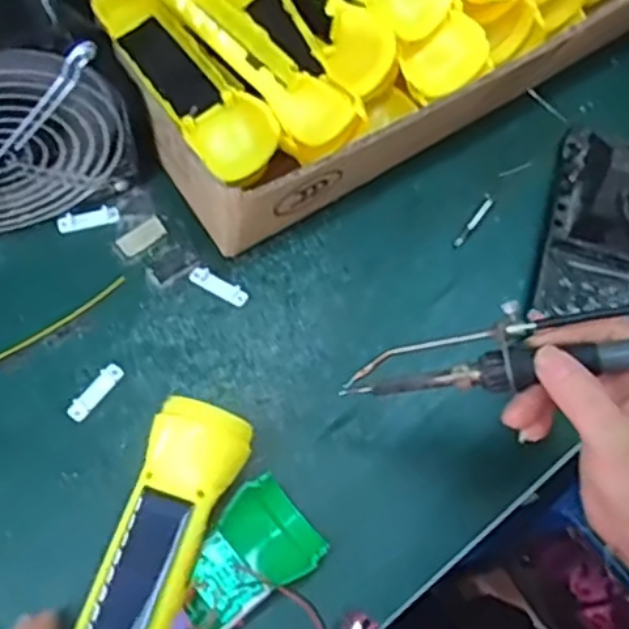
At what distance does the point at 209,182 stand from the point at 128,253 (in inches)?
3.65

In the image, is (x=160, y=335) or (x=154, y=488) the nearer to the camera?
(x=154, y=488)

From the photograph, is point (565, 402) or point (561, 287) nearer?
point (565, 402)

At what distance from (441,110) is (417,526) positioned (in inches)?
9.56

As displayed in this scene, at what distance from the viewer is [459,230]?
1.638 feet

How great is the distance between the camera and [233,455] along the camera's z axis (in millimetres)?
389

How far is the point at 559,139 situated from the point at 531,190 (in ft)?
0.149

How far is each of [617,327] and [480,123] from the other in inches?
8.92

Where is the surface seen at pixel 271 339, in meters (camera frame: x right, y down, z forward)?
(-0.026, 0.015, 0.464)

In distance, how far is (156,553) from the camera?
14.66 inches

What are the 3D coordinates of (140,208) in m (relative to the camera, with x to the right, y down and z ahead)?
(-0.111, -0.068, 0.487)

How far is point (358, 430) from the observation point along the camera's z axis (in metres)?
0.453

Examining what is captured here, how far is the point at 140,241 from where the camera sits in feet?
1.573

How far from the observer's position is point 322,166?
16.98 inches

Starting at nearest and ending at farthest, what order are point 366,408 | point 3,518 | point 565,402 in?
point 565,402, point 3,518, point 366,408

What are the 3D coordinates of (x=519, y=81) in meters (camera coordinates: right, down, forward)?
(0.127, -0.144, 0.477)

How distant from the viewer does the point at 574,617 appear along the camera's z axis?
0.913 m

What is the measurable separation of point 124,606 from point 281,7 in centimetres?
37.2

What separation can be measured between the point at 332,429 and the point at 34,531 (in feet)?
0.564

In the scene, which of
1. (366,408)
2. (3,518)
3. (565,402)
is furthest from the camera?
(366,408)

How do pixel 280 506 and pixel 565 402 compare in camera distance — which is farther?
pixel 280 506

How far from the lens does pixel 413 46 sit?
0.478 meters

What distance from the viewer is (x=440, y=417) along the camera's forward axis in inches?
18.07
